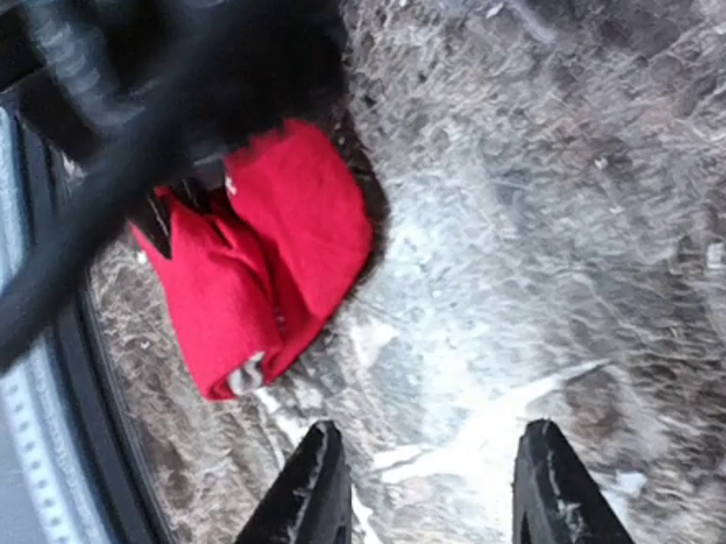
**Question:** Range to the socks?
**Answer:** Around 157 millimetres

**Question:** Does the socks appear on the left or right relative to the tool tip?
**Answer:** Left

